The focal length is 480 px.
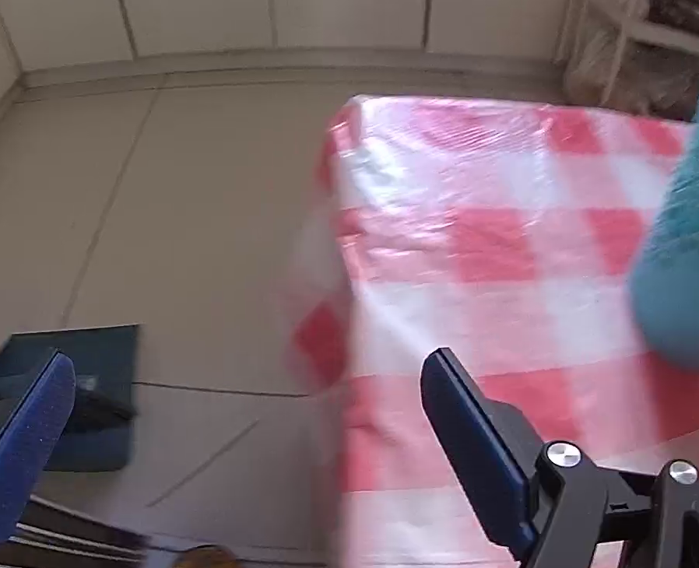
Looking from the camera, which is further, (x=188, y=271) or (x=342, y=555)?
(x=188, y=271)

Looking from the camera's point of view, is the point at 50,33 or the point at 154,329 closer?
the point at 154,329

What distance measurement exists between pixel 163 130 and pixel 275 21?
37.7 centimetres

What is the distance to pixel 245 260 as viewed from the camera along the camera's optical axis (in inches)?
31.50

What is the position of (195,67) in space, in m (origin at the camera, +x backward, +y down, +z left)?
(-1.085, -0.553, 0.379)

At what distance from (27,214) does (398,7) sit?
95.3cm

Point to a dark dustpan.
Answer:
[86, 380]

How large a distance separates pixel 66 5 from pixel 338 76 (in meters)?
0.723

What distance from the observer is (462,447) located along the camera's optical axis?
9.5 cm

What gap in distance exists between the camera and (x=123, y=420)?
595 mm

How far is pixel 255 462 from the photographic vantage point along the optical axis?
61.4 cm

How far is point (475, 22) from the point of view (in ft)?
3.303

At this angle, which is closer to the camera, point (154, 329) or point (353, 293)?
point (353, 293)

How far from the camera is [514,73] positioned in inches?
44.86

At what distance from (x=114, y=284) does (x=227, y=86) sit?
23.77 inches

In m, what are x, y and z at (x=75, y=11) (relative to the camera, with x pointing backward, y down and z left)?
(-0.894, -0.671, 0.653)

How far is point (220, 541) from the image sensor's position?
0.546 meters

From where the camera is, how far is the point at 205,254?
79.8 centimetres
